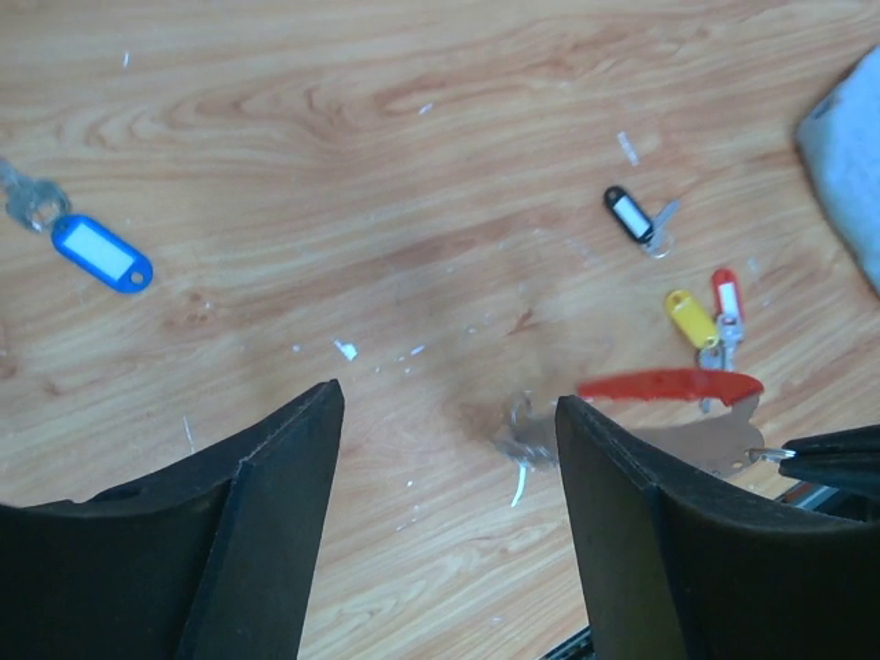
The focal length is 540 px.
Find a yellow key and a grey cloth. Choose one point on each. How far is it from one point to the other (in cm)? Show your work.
Yellow key: at (685, 312), depth ≈ 39.1 cm
Grey cloth: at (839, 136), depth ≈ 44.3 cm
Gap across the image ≈ 21.4 cm
Depth gap = 44.3 - 39.1 = 5.2 cm
Straight-line distance = √(gap across the image² + depth gap²) = √(21.4² + 5.2²) = 22.0 cm
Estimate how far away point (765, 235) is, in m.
0.44
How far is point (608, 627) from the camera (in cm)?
9.8
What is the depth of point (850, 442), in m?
0.19
